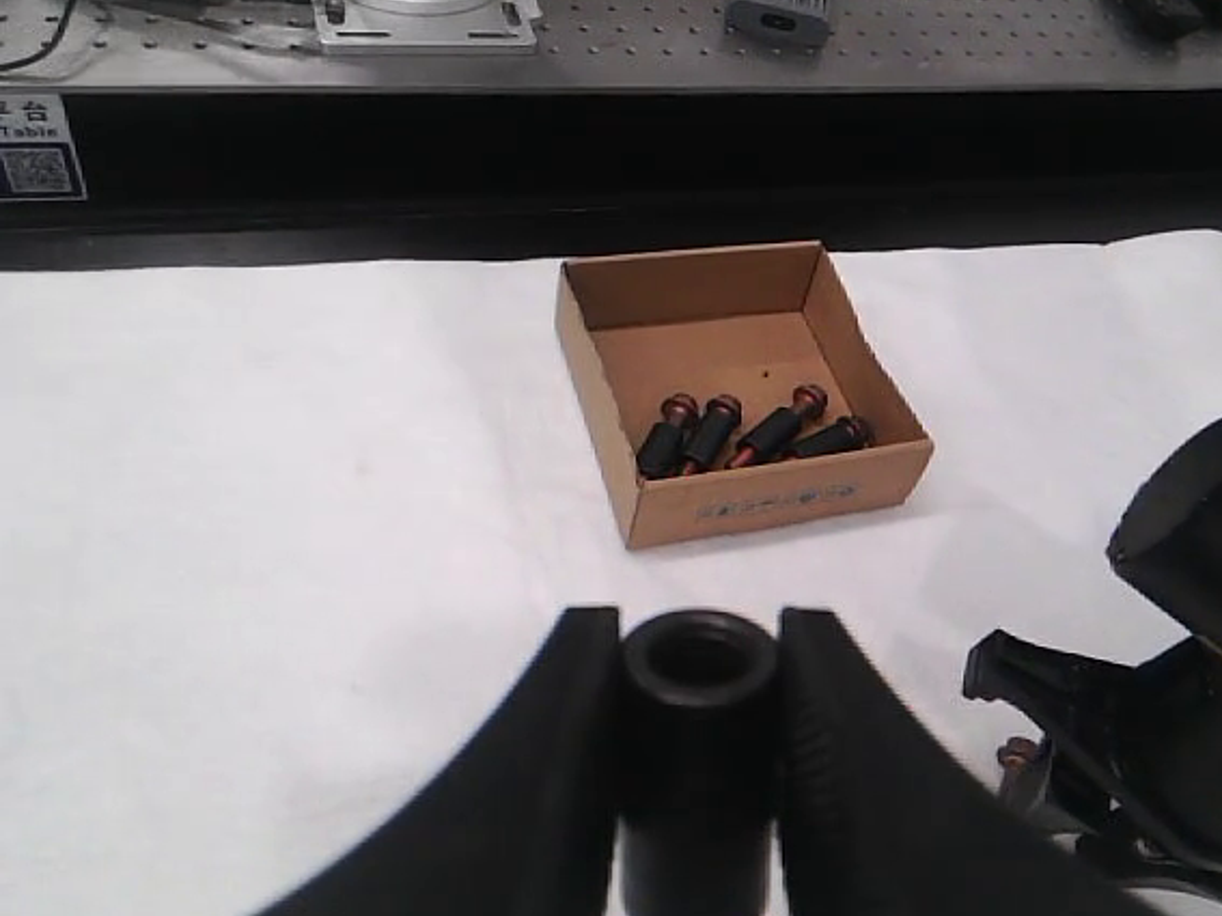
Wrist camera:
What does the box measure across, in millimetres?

~155 millimetres

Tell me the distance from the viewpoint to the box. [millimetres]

~611 millimetres

